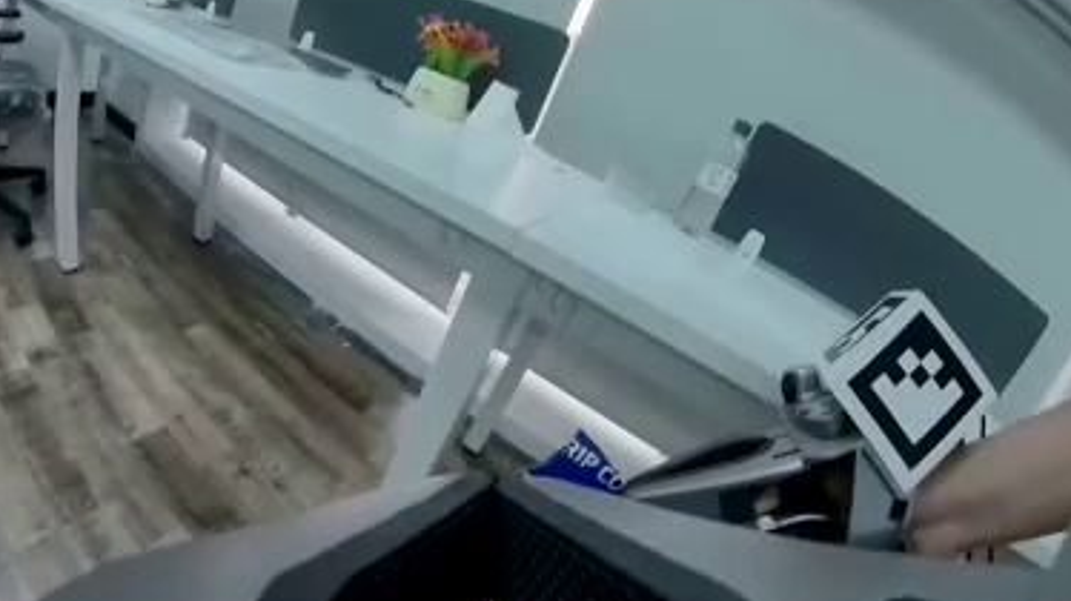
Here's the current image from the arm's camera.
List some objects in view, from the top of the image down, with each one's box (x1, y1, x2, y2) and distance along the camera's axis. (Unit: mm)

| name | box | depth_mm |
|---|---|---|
| clear plastic bottle | [676, 120, 753, 238] | 680 |
| blue package | [530, 432, 624, 495] | 228 |

